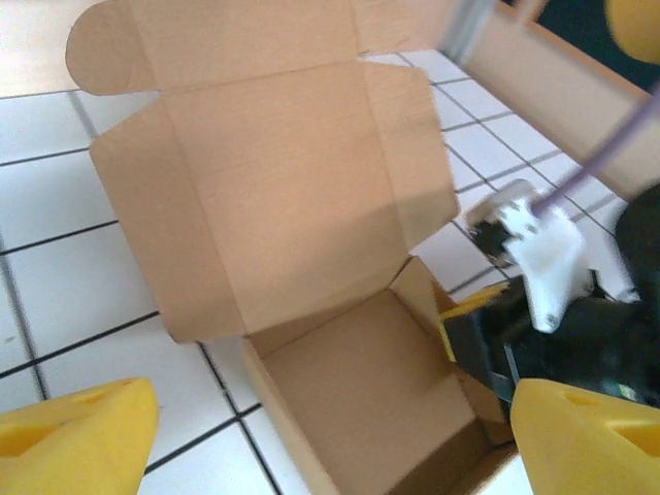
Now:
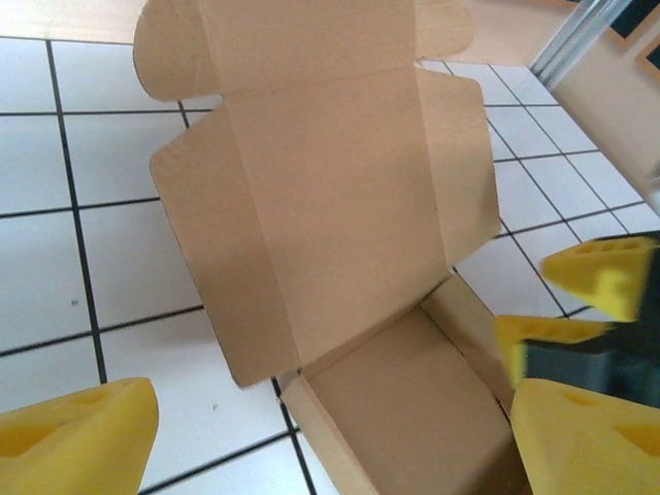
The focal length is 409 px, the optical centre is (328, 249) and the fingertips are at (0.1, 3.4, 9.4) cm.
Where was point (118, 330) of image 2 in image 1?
[59, 355]
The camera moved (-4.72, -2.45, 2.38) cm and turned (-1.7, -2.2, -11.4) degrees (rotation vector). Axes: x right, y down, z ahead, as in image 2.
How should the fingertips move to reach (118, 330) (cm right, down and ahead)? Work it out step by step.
Match in image 1: (59, 355)
Lens distortion: small
Corrected for the turn = (59, 355) rotated by (1.7, 2.2, 11.4) degrees = (68, 288)
Parallax in x = 68 − 118 = -50 px
Pixels from centre = 68 − 328 = -260 px
Depth = (focal length × move right − pixels from centre × move ahead) / parallax = (409 × (-4.72) − (-260) × 2.38) / (-50) = (-1930.48 − (-618.8)) / (-50) = -1311.68 / (-50) = 26.2 cm
Right of the camera = (x − centre x) × depth / focal length = (118 − 328) × 26.2 / 409 = -13.5 cm
Down from the camera = (y − centre y) × depth / focal length = (330 − 249) × 26.2 / 409 = 5.2 cm
From the fingertips = (right, down, depth) − fingertips = (-13.5, 5.2, 26.2) − (0.1, 3.4, 9.4) = (-13.6, 1.8, 16.8) cm
Between the fingers? no
